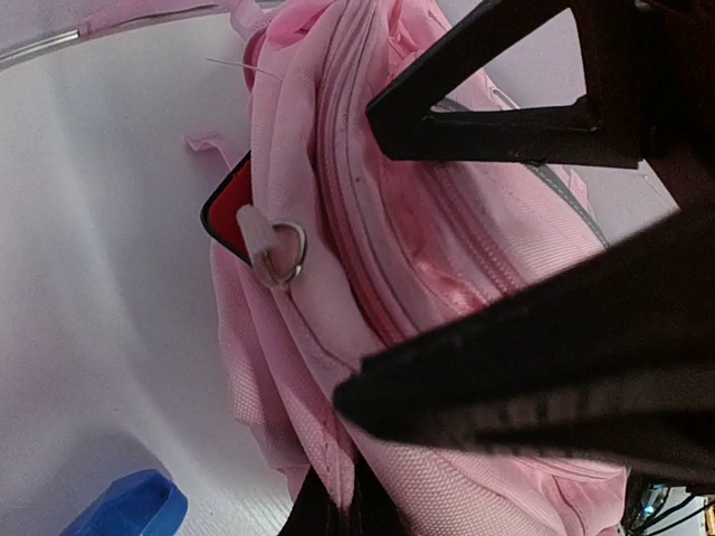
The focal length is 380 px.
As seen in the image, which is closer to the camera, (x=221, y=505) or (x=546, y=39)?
(x=221, y=505)

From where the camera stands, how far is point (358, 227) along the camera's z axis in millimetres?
94

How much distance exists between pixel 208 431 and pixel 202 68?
0.288 meters

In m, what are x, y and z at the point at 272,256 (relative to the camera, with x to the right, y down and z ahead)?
(-0.017, -0.001, 0.085)

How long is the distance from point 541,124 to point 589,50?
2.3 centimetres

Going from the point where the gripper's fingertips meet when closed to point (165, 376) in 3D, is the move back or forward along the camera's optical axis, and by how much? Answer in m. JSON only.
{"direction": "forward", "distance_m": 0.109}

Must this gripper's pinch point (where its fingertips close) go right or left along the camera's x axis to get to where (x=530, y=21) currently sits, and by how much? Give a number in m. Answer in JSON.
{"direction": "right", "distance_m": 0.039}

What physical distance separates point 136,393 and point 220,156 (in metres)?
0.177

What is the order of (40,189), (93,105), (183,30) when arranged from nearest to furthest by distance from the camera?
(40,189), (93,105), (183,30)

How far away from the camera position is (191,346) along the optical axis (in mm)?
216

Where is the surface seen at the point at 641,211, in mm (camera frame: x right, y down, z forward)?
(421, -71, 430)

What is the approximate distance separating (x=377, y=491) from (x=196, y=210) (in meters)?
0.226

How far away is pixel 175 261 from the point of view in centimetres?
22.9

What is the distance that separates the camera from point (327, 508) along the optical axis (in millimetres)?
62

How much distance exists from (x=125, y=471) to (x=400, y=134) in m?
0.225

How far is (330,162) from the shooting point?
100 mm

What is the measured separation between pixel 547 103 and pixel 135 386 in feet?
1.944

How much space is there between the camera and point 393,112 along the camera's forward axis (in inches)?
3.30

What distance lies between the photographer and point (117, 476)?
0.552 ft

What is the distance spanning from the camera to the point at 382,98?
0.082 metres

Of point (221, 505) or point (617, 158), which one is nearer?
point (617, 158)

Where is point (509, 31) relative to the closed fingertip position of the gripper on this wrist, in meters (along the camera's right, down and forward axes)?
(0.035, -0.102, -0.026)

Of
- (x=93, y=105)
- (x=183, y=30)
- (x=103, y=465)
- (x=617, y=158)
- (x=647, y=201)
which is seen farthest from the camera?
(x=647, y=201)

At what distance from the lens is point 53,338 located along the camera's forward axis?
0.178 meters

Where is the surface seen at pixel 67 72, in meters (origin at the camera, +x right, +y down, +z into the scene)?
(-0.235, -0.159, 0.231)

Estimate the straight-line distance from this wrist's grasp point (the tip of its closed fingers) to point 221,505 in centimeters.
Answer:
15.4

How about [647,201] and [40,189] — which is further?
[647,201]
